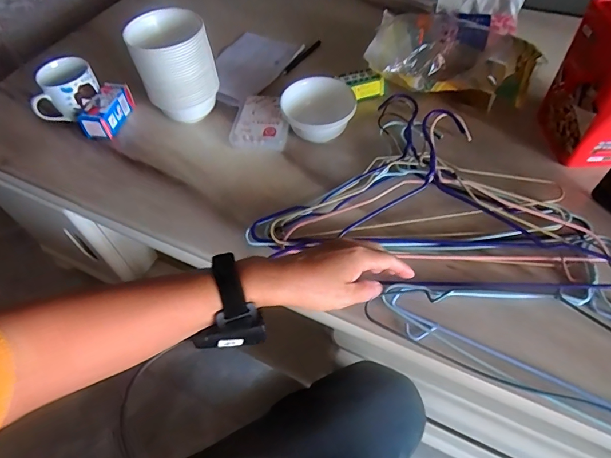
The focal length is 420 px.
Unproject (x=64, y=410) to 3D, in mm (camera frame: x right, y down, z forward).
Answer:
(-513, 386, 885)

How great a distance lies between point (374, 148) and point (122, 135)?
1.371 ft

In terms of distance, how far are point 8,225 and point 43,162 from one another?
0.632m

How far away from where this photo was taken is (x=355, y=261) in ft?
1.294

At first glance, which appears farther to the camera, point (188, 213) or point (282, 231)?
point (188, 213)

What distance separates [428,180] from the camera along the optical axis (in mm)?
542

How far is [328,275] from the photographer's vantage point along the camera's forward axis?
0.384 m

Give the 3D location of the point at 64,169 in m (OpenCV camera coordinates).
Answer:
(-0.395, -0.097, 0.682)

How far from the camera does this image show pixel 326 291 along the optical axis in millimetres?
380

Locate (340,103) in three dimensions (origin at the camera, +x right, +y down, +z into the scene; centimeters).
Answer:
(5.8, -20.5, 68.0)

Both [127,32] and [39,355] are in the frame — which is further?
[127,32]

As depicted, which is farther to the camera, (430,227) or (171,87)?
(171,87)

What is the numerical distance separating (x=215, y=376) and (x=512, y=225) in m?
0.701

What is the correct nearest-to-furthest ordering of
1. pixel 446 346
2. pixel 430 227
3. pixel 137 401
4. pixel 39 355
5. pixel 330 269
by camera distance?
pixel 39 355 → pixel 330 269 → pixel 446 346 → pixel 430 227 → pixel 137 401

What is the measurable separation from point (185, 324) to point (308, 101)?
43.8cm

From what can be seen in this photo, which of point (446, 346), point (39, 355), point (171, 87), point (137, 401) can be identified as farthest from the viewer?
point (137, 401)

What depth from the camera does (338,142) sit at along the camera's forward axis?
0.662 metres

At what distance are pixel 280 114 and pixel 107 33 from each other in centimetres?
48.3

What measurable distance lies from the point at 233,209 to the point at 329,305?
283 millimetres

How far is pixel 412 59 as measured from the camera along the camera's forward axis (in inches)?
24.14

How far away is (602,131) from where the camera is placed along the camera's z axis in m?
0.554

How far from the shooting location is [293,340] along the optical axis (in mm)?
991

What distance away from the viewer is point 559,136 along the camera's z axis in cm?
60.7
